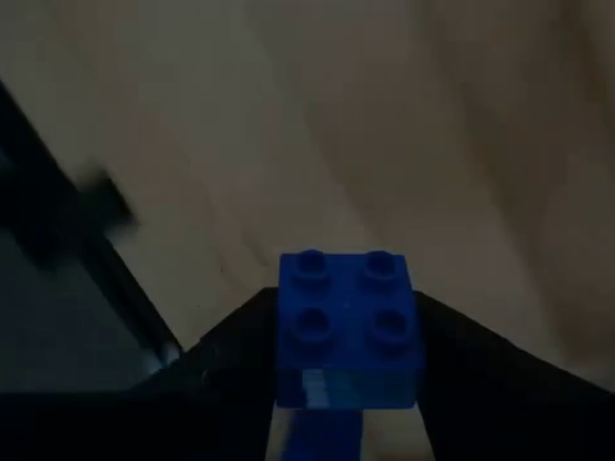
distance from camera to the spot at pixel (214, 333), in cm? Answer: 7.8
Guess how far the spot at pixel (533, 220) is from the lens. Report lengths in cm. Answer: 14.1
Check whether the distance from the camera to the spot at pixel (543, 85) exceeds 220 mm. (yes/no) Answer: no
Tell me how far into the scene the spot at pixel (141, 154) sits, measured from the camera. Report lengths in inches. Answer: 6.3
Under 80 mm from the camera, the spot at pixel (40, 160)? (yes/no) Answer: no
